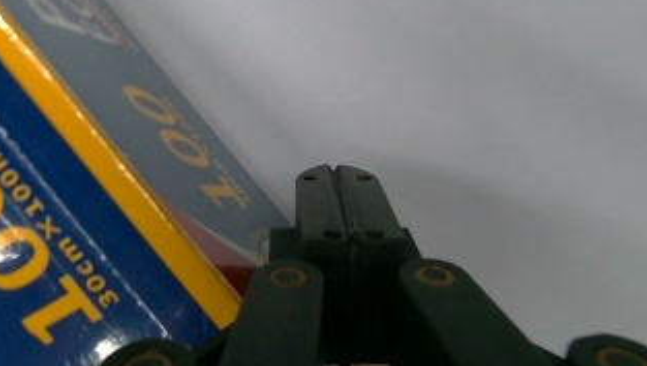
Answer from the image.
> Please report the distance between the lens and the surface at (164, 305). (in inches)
3.5 in or so.
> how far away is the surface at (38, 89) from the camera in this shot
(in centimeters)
Looks like 9.9 cm.
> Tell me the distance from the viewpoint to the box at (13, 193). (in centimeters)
The box at (13, 193) sits about 10.9 cm away.
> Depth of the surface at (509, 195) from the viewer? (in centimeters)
Looks like 18.7 cm.
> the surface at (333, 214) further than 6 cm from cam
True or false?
true
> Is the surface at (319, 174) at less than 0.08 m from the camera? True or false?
false
